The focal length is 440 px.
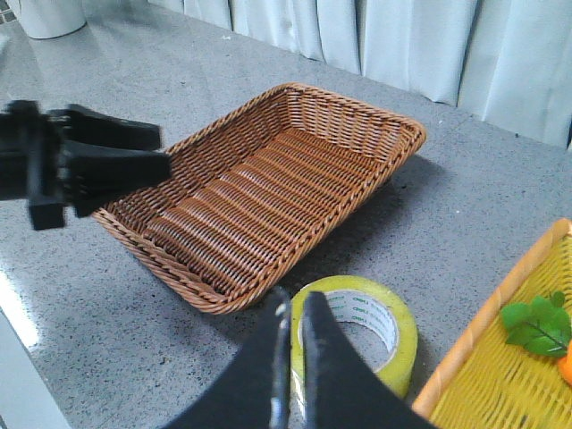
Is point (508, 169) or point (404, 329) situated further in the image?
point (508, 169)

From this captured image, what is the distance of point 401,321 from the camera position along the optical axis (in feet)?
1.161

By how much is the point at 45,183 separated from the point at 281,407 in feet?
0.847

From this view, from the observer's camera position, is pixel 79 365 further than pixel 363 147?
No

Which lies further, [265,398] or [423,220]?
[423,220]

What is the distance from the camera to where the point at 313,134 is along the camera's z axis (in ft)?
2.056

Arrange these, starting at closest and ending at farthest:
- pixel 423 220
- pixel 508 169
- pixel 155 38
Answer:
1. pixel 423 220
2. pixel 508 169
3. pixel 155 38

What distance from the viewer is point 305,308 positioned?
4.24 inches

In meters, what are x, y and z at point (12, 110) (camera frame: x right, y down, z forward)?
(-0.184, -0.063, 0.292)

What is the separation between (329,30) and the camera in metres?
0.754

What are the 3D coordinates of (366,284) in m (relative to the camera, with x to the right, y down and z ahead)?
(0.068, 0.070, 0.385)

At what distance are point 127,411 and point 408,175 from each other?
1.332ft

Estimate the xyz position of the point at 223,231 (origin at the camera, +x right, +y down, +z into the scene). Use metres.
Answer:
(-0.075, 0.030, 0.498)

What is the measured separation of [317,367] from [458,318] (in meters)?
0.372

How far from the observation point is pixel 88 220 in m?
0.554

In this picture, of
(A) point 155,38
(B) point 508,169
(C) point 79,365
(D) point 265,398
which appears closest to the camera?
(D) point 265,398

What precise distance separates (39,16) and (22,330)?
0.832 meters

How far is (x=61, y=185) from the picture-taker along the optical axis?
11.06 inches

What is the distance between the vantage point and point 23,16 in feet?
3.269

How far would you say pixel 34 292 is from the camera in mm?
476

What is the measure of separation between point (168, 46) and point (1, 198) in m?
0.730

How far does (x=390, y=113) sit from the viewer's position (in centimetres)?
54.4

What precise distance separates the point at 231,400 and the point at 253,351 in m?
0.015
